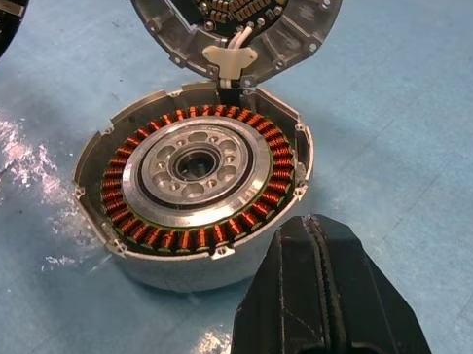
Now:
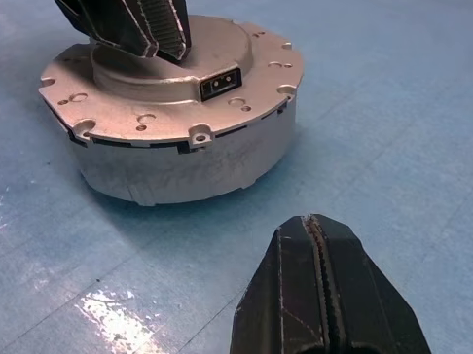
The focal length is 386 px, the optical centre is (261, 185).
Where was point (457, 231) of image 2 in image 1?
[469, 322]
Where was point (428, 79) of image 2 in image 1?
[458, 117]
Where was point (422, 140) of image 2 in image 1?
[444, 203]
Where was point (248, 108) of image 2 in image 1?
moved
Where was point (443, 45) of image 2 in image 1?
out of view
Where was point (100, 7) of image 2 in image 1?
moved
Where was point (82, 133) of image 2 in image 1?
moved
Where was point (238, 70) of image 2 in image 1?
moved
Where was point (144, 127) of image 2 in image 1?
moved
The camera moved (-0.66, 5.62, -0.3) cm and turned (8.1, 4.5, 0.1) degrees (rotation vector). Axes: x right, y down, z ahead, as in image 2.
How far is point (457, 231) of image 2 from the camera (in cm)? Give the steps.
Match in image 1: (469, 322)
Lens distortion: small
With the camera's turn undone = (469, 322) rotated by (-8.1, -4.5, -0.1) degrees = (443, 380)
Shift in y = 380 − 231 = 149 px
Pixels from centre = 380 − 185 = 195 px
Depth = (focal length × move down − pixels from centre × move ahead) / shift = (386 × 5.62 − 195 × (-0.3)) / 149 = (2169.32 − (-58.5)) / 149 = 2227.82 / 149 = 15.0 cm
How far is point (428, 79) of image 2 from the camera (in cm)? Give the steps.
Match in image 1: (458, 117)
Lens distortion: small
With the camera's turn undone = (458, 117) rotated by (-8.1, -4.5, -0.1) degrees = (419, 173)
Shift in y = 173 − 79 = 94 px
Pixels from centre = 173 − 185 = -12 px
Depth = (focal length × move down − pixels from centre × move ahead) / shift = (386 × 5.62 − (-12) × (-0.3)) / 94 = (2169.32 − 3.6) / 94 = 2165.72 / 94 = 23.0 cm
